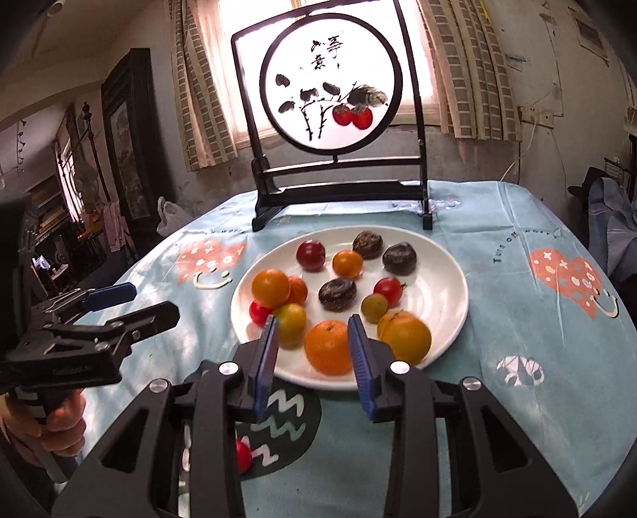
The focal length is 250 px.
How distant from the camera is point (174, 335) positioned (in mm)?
269

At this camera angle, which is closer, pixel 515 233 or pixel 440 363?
pixel 440 363

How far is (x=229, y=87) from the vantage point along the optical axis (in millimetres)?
1020

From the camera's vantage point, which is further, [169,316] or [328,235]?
[328,235]

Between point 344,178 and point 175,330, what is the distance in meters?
1.00

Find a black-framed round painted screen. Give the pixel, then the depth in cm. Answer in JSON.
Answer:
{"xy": [333, 84], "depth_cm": 36.3}

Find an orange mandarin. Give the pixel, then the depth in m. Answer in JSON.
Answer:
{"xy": [329, 347], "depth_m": 0.181}

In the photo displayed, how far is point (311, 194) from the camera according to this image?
0.50 meters

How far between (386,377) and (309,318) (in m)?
0.19

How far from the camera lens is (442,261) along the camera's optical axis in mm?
265

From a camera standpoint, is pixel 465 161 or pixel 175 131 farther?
pixel 175 131

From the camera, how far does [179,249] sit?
1.520 ft

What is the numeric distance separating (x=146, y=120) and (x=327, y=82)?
1.48m

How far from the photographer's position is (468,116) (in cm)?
59.9

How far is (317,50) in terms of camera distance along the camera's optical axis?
0.33 m

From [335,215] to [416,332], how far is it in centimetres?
36.3

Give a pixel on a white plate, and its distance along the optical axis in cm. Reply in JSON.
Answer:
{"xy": [442, 303], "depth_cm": 23.1}

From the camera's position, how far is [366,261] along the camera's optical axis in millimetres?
328

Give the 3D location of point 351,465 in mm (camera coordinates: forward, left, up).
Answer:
(126, -26, -144)

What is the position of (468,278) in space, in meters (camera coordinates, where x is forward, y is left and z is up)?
(0.250, -0.182, -0.022)
